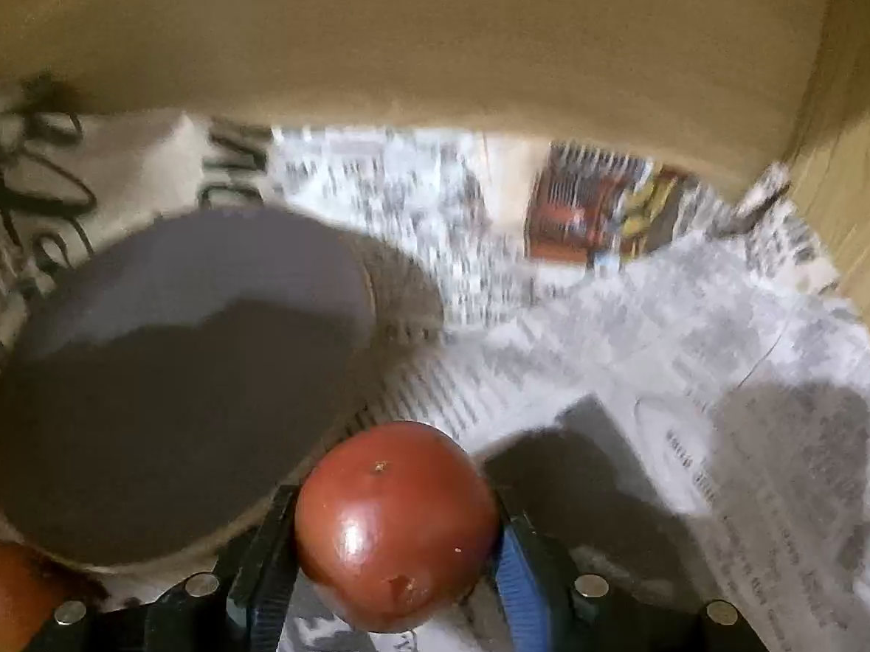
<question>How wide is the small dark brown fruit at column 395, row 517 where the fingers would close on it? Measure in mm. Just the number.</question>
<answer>43</answer>
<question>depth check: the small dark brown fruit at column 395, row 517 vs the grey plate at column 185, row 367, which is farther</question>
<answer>grey plate</answer>
